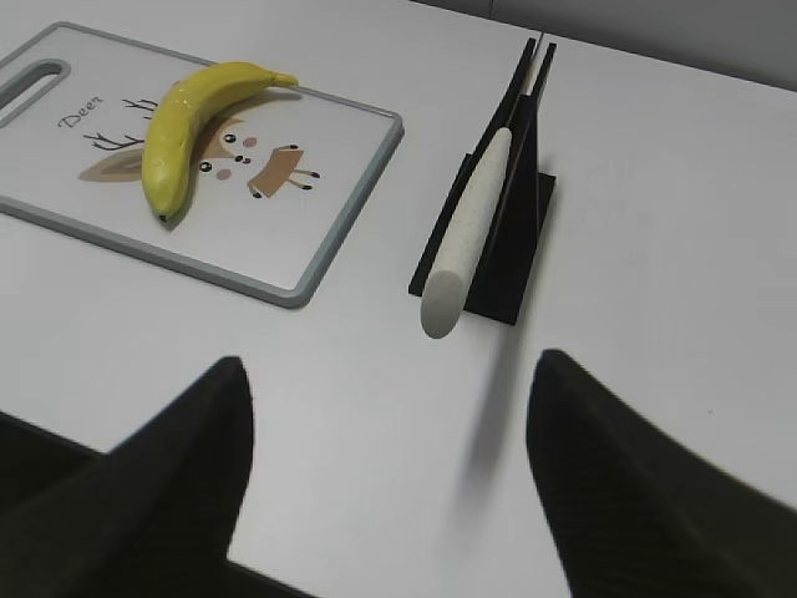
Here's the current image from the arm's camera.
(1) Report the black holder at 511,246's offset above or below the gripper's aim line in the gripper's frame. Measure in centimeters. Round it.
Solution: Down by 9 cm.
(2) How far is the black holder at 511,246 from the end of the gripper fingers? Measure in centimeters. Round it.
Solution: About 34 cm.
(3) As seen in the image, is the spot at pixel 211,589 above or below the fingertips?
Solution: Below.
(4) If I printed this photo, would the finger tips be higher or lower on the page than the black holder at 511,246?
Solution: Lower.
